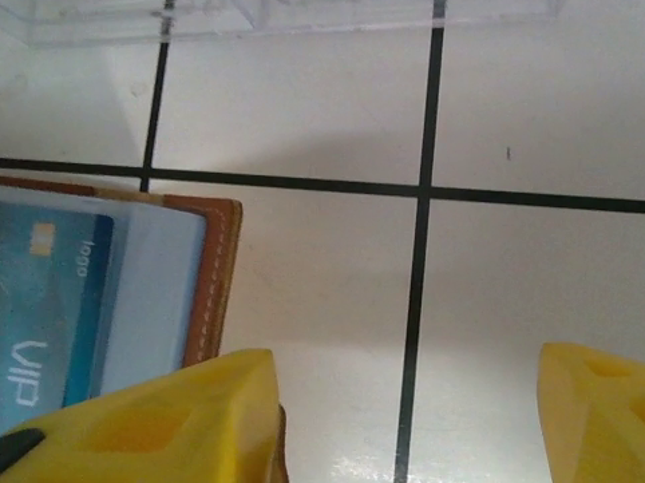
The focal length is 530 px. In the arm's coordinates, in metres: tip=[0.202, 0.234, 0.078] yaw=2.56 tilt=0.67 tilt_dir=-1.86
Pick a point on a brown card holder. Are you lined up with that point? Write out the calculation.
Brown card holder: at (222, 214)
Going straight down, the gripper lands at: (452, 334)
Error right in the picture ≈ -0.074 m
Error up in the picture ≈ 0.038 m
Picture right, in the arm's axes = (cos(yaw), sin(yaw)) = (cos(2.56), sin(2.56)) = (-0.836, 0.549)
Picture up, in the arm's axes = (-sin(yaw), cos(yaw)) = (-0.549, -0.836)
Move = error right · picture right + error up · picture up = -0.074 · (-0.836, 0.549) + 0.038 · (-0.549, -0.836) = (0.041, -0.072) m
Target = tip + move = (0.202, 0.234) + (0.041, -0.072) = (0.243, 0.162) m
Distance to move = √(0.041² + (-0.072)²) = 0.083 m
Lined up (within 0.02 m)? 0.083 ≥ 0.02, so no
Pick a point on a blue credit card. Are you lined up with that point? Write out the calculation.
Blue credit card: at (35, 261)
Going straight down, the gripper lands at: (452, 334)
Error right in the picture ≈ -0.137 m
Error up in the picture ≈ 0.023 m
Picture right, in the arm's axes = (cos(yaw), sin(yaw)) = (cos(2.56), sin(2.56)) = (-0.836, 0.549)
Picture up, in the arm's axes = (-sin(yaw), cos(yaw)) = (-0.549, -0.836)
Move = error right · picture right + error up · picture up = -0.137 · (-0.836, 0.549) + 0.023 · (-0.549, -0.836) = (0.102, -0.094) m
Target = tip + move = (0.202, 0.234) + (0.102, -0.094) = (0.304, 0.140) m
Distance to move = √(0.102² + (-0.094)²) = 0.139 m
Lined up (within 0.02 m)? 0.139 ≥ 0.02, so no
